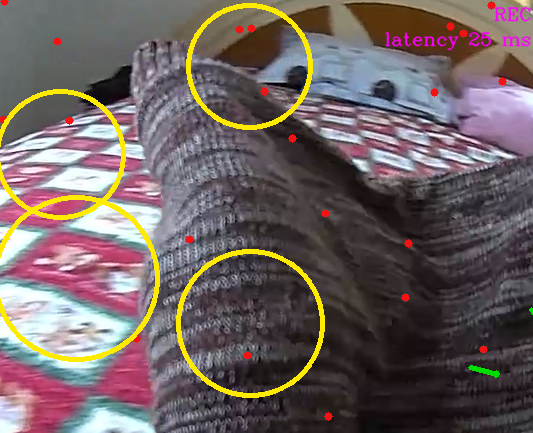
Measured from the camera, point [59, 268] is 0.414 meters away.
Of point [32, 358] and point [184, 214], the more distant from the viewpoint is point [32, 358].
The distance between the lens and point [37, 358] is 0.304 meters.
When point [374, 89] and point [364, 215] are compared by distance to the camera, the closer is point [364, 215].
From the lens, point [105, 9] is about 1.832 meters away.
